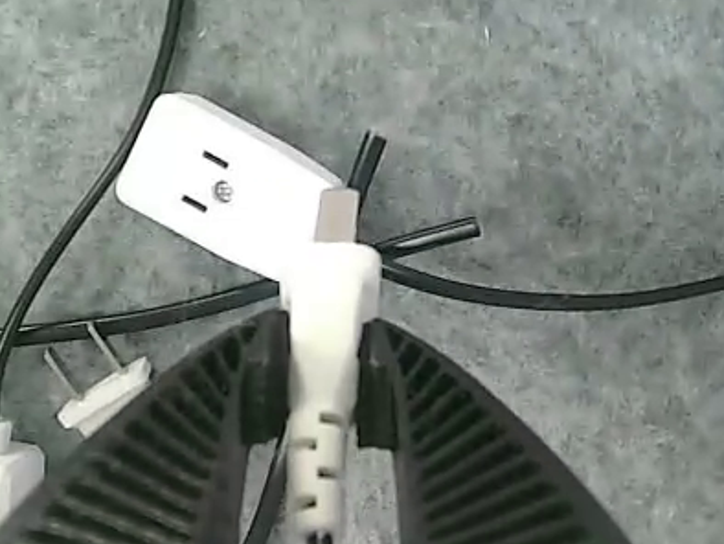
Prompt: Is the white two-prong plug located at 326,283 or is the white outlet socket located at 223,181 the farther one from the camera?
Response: The white outlet socket.

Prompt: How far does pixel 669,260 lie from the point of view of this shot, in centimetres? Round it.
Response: 22 centimetres.

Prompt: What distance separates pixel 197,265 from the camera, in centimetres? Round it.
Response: 22 centimetres.

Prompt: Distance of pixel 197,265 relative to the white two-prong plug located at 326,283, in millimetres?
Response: 105 millimetres.

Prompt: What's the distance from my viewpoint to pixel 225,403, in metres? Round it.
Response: 0.10 metres.

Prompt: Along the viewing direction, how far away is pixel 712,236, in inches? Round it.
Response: 9 inches.

